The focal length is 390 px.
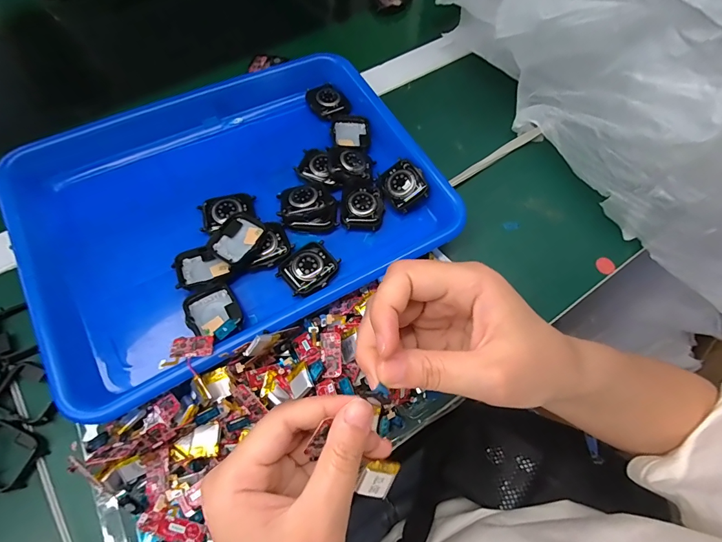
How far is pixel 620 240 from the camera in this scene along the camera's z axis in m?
0.37

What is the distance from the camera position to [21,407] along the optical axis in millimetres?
277

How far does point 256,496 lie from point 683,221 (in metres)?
0.39

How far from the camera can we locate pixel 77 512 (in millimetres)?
260

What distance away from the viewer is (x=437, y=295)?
18.6cm

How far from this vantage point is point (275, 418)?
0.18 meters

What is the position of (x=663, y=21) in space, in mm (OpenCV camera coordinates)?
(229, -189, 292)

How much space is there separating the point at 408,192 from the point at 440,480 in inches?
11.27

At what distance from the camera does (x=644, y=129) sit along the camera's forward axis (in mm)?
318

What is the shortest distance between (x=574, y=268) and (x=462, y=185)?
0.430 ft

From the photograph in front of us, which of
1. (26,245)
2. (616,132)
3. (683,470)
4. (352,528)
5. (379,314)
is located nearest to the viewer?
(379,314)

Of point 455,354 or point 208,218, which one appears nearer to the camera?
point 455,354

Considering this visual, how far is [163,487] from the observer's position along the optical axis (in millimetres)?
240

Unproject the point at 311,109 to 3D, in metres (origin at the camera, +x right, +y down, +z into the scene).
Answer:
(-0.050, -0.162, 0.389)

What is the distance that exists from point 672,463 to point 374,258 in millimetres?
255

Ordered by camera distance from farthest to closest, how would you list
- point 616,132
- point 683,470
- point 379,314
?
point 616,132
point 683,470
point 379,314

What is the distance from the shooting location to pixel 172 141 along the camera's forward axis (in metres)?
0.37

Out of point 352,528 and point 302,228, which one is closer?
point 302,228

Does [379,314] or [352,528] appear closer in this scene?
[379,314]

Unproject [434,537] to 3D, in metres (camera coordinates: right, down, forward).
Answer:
(0.067, 0.242, 0.353)

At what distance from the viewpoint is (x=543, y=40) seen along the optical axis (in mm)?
334

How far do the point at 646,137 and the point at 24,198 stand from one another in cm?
49.7

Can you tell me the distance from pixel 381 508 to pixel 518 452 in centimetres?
15.7
